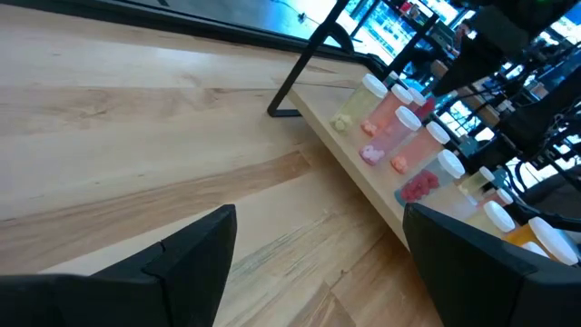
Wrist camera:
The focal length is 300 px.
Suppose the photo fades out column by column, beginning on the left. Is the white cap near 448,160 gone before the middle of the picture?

no

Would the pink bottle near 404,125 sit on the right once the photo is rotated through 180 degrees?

no

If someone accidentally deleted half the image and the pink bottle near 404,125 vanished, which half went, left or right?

right

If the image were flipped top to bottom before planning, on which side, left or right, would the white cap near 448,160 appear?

right

